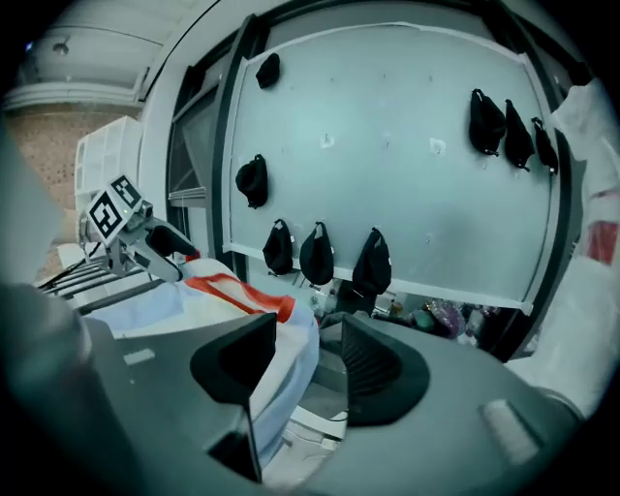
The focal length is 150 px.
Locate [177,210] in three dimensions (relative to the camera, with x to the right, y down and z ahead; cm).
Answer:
(-131.0, -29.3, 114.7)

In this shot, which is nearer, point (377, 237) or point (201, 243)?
point (377, 237)

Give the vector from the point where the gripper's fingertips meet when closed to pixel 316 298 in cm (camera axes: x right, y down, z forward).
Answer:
(4.9, 33.1, 81.2)

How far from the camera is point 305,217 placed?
600 millimetres

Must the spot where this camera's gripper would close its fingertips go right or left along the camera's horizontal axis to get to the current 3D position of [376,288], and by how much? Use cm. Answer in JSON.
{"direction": "right", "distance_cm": 24.1}

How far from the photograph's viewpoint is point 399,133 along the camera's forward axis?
1.263ft

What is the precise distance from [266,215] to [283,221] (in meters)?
0.104

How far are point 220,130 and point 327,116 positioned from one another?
581 mm

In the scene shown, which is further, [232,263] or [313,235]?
[232,263]

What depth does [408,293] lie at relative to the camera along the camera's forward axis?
47.7cm

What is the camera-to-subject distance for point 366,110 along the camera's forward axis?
40.6 cm

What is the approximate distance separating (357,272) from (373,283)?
2.64 inches

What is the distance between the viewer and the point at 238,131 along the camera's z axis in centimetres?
65.4

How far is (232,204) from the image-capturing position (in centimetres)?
77.5

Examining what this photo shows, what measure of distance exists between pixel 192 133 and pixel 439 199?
1.838 m

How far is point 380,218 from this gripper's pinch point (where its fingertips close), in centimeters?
47.1

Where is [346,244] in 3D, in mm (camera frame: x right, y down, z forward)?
(140, 16, 554)

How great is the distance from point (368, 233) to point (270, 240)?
40.8 centimetres

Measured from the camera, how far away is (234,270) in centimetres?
91.9

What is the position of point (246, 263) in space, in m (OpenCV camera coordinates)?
(-0.454, 0.163, 0.995)

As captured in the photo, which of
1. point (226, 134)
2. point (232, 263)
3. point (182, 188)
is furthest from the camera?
point (182, 188)

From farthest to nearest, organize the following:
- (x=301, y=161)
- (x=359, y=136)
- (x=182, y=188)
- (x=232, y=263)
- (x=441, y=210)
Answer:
1. (x=182, y=188)
2. (x=232, y=263)
3. (x=301, y=161)
4. (x=359, y=136)
5. (x=441, y=210)

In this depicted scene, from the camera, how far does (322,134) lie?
19.43 inches

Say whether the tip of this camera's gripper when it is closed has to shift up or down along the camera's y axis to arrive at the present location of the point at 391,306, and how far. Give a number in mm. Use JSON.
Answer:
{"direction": "down", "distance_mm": 359}

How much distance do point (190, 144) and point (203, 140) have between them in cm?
29.5

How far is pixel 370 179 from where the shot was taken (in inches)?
18.37

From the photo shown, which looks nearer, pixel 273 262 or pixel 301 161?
pixel 301 161
